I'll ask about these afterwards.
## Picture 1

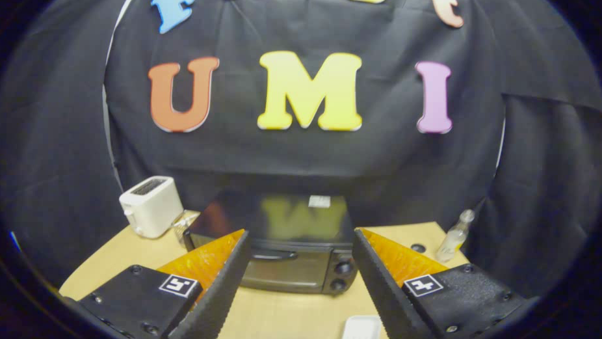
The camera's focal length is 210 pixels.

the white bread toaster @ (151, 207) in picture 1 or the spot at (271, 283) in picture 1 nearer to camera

spot at (271, 283) in picture 1

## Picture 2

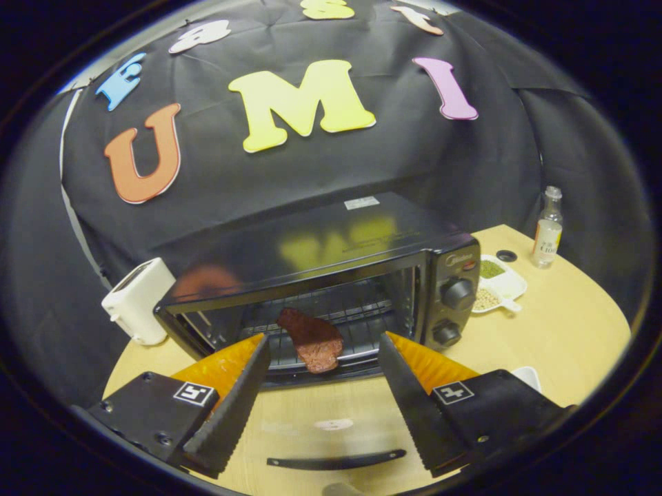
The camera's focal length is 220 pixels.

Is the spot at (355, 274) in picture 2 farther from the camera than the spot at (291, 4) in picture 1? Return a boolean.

False

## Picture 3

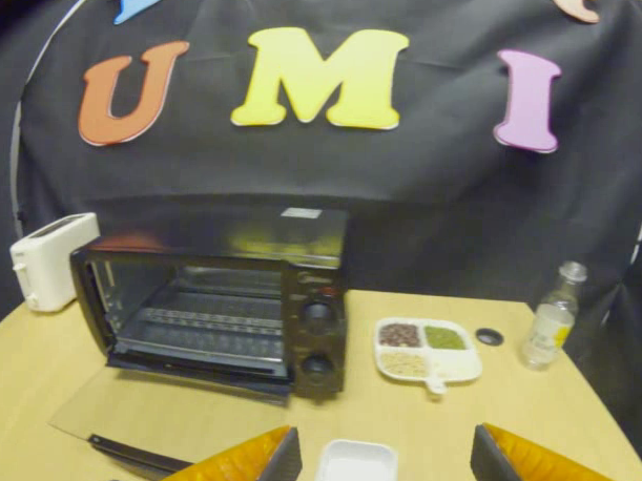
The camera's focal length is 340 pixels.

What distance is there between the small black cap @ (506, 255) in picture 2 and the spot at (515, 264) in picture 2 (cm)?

3.9

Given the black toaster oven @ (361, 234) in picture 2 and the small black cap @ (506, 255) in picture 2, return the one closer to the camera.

black toaster oven

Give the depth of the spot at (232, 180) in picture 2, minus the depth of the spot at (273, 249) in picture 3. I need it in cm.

14.1

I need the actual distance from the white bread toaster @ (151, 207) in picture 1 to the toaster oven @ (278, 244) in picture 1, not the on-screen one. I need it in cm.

45.1

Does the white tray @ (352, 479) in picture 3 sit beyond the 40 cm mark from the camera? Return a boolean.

False

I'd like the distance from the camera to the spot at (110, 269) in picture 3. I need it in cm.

40.8

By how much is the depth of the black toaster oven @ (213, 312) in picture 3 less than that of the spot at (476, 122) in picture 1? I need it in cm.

11.4

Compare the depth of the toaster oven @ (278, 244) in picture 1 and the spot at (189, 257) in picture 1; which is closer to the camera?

spot at (189, 257) in picture 1

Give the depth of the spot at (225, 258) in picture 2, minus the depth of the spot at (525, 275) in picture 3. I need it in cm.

-46.4

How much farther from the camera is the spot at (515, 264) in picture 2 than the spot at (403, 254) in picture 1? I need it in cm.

27.1

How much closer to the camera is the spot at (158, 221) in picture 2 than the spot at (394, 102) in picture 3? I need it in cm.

16.3

